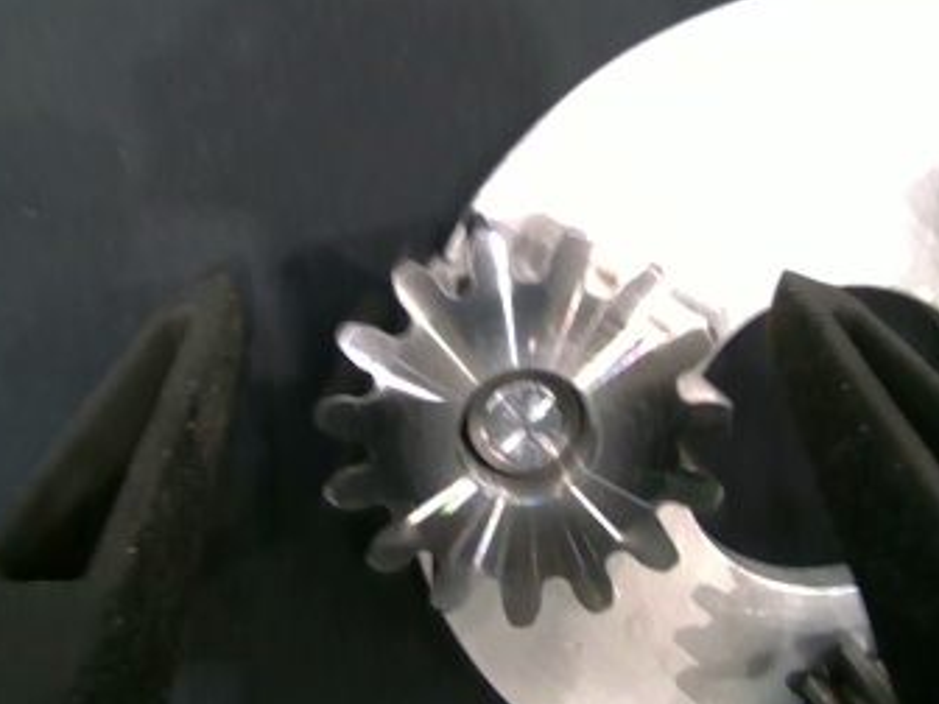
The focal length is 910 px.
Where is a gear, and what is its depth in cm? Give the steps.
Position in the image: (535, 400)
Edge pixels: (329, 399), (678, 446)
Size in pixels = sqrt((678 - 329)^2 + (446 - 399)^2) = 352 px
Real size: about 4.2 cm
Depth = focal length * real size / size in pixels = 910 * 4.2 / 352 = 10.9 cm
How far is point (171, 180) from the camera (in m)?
0.139
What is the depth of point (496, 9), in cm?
13.3
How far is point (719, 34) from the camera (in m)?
0.132
